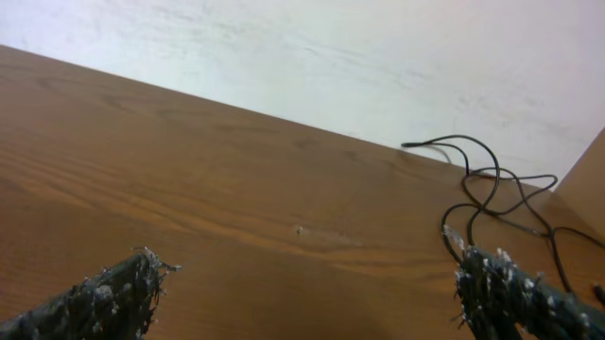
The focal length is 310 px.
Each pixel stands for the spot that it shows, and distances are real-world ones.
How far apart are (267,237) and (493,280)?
279 millimetres

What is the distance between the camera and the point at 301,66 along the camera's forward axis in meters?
0.559

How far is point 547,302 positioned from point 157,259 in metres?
0.287

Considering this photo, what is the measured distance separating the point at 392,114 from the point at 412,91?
0.182ft

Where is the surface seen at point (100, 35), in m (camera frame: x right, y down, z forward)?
(-0.364, -0.244, 0.555)

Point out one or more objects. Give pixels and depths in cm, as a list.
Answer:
- brown panel (588,170): 58.9 cm

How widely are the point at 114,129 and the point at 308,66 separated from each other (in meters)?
0.333

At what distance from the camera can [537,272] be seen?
0.404m

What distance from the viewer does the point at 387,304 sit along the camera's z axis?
30.1cm

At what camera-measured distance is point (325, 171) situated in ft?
1.599

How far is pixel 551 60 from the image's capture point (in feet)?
1.719

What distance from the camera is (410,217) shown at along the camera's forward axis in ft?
1.441

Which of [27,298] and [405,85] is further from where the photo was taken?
[405,85]

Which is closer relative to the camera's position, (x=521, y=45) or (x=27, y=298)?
(x=27, y=298)

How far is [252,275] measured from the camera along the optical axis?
0.953 ft

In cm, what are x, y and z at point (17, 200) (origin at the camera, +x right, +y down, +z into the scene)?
(-27.3, 3.1, 29.3)

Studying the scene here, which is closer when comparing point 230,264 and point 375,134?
point 230,264

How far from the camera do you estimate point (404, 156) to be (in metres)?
0.615
